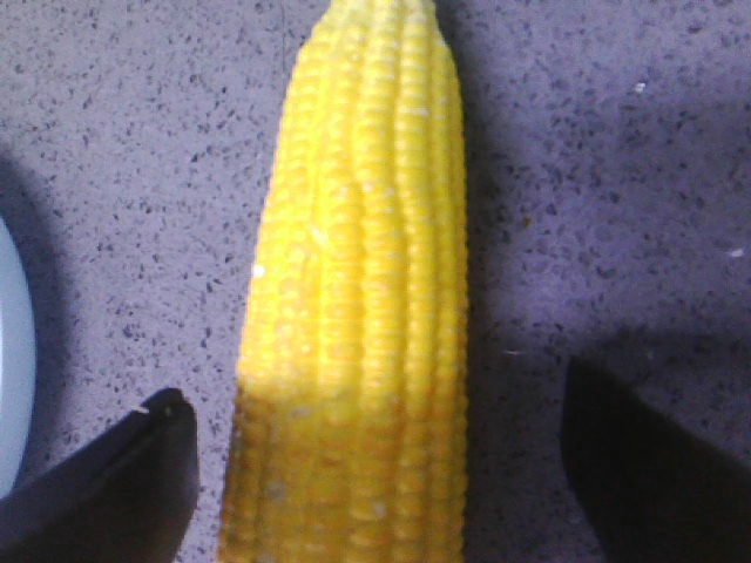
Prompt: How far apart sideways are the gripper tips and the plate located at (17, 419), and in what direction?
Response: 11.2 centimeters to the left, more or less.

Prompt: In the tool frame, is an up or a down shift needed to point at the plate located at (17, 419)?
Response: You'd move down.

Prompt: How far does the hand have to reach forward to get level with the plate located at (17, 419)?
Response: 5.2 centimeters ahead.

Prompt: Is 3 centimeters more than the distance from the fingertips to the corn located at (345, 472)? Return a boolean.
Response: true

